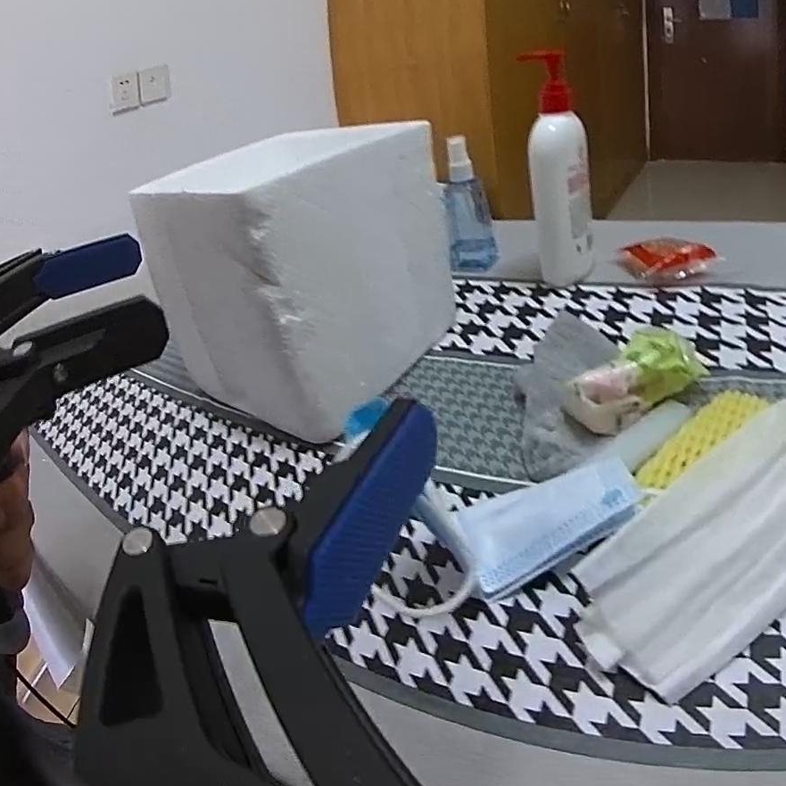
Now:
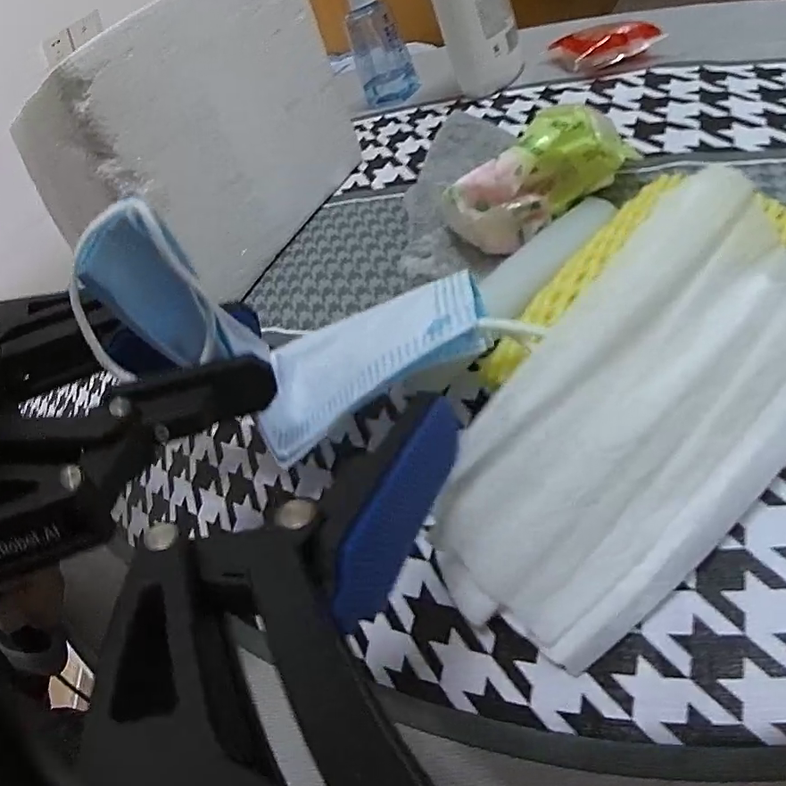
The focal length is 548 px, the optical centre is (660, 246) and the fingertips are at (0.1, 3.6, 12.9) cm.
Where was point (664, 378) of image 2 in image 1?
[748, 526]
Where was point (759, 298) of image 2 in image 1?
out of view
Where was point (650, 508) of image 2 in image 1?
[729, 603]
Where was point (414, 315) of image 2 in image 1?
[586, 488]
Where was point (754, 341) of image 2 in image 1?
out of view
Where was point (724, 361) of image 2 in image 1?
[782, 521]
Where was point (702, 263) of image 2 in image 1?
[774, 463]
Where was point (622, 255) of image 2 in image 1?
[716, 452]
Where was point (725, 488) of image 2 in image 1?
[773, 595]
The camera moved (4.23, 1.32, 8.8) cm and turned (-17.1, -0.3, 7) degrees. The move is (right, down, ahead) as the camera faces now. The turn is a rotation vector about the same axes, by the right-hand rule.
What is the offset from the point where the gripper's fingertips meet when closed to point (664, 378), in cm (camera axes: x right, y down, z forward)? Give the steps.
In image 1: (748, 526)
Lens distortion: too large to triangulate
Depth: about 12.3 cm
Right of the camera = (x - centre x) * depth / focal length = (664 - 660) * 12.3 / 548 = 0.1 cm
Down from the camera = (y - centre y) * depth / focal length = (378 - 246) * 12.3 / 548 = 3.0 cm
Offset = (right, down, depth) - fingertips = (0.1, 3.0, 12.3) - (0.1, 3.6, 12.9) = (0.0, -0.6, -0.6) cm
If I closed now, would that point be between the fingertips? yes
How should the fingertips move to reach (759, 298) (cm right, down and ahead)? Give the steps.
In image 1: out of view, so can't triangulate
Depth: about 13.5 cm
Right of the camera = (x - centre x) * depth / focal length = (759 - 660) * 13.5 / 548 = 2.4 cm
Down from the camera = (y - centre y) * depth / focal length = (298 - 246) * 13.5 / 548 = 1.3 cm
Offset = (right, down, depth) - fingertips = (2.4, 1.3, 13.5) - (0.1, 3.6, 12.9) = (2.3, -2.3, 0.6) cm
If I closed now, would that point be between the fingertips? no
